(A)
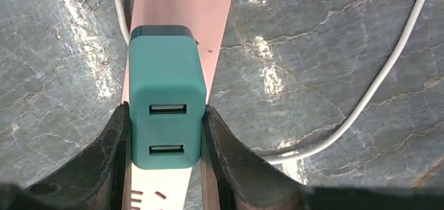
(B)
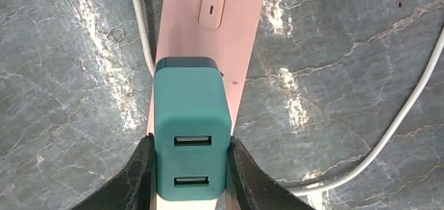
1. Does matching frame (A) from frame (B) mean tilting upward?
No.
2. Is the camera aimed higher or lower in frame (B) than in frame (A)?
Higher.
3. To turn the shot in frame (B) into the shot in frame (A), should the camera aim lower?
Yes.
